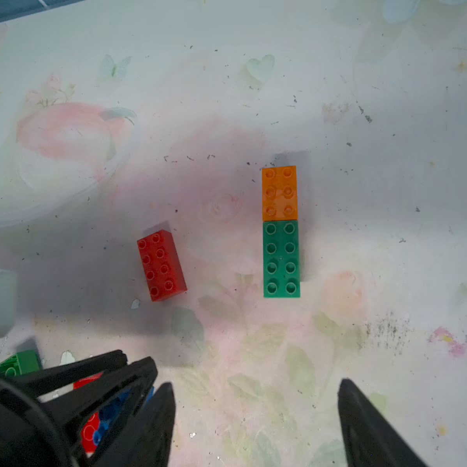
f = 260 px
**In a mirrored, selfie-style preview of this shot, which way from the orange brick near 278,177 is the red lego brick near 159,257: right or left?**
Right

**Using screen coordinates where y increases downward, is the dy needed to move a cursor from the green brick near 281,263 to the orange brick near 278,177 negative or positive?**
Negative

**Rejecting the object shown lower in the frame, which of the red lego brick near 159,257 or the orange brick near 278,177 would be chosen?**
The orange brick

